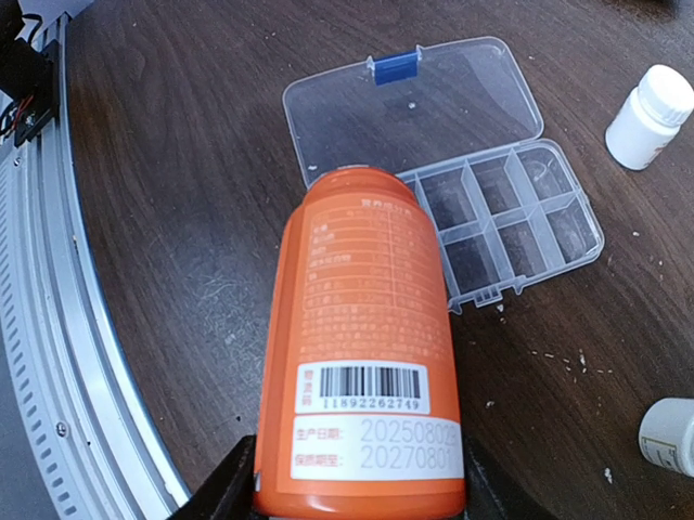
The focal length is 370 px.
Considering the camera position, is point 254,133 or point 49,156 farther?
point 49,156

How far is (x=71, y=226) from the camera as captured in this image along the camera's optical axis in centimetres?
22.0

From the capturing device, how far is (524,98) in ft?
0.619

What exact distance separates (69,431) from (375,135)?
0.268 metres

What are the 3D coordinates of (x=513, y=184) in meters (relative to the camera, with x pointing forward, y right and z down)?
(0.164, 0.078, -0.035)

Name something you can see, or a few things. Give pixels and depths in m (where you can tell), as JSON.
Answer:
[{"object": "small white bottle", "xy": [648, 116], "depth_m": 0.130}, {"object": "clear lid", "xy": [412, 104]}, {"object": "pill box", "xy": [531, 276], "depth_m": 0.147}, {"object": "table", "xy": [195, 217], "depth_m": 0.200}, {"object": "blue latch", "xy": [395, 67], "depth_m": 0.182}, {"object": "orange bottle", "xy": [363, 347], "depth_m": 0.075}]

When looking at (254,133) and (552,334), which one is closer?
(552,334)

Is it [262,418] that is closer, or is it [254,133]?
[262,418]

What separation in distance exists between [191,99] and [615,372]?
311 millimetres

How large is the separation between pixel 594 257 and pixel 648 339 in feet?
0.188

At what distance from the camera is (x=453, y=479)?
0.216ft

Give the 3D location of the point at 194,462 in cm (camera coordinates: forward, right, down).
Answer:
(16.0, -8.2, 10.7)

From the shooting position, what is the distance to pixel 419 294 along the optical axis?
8.7 centimetres

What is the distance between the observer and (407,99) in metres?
0.200

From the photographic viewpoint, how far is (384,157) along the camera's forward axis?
19.1 centimetres

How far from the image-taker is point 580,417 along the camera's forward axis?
0.138m

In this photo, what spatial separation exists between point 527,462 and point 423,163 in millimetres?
157

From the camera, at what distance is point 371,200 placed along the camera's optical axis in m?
0.101
